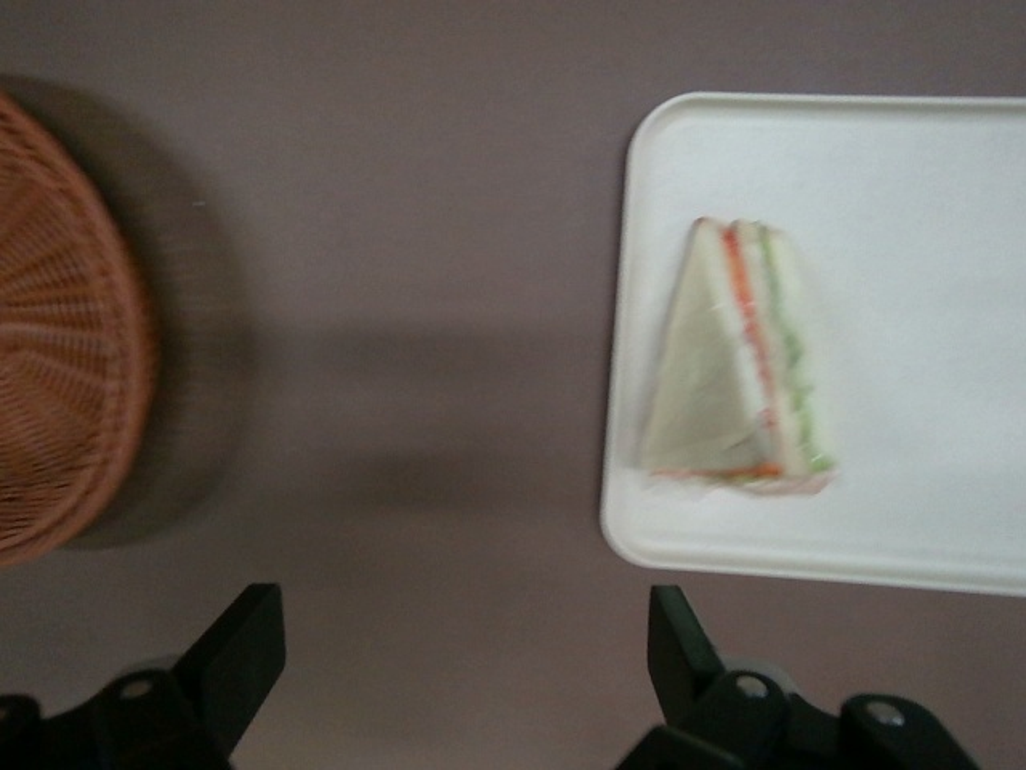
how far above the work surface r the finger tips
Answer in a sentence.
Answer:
The drop is 214 mm.
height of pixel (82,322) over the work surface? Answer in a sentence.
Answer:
It's 16 mm up.
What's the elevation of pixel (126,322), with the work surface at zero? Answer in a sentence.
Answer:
Its height is 57 mm.
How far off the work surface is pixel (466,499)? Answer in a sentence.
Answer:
It's 0 mm up.
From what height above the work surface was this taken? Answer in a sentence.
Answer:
The camera is at 360 mm.
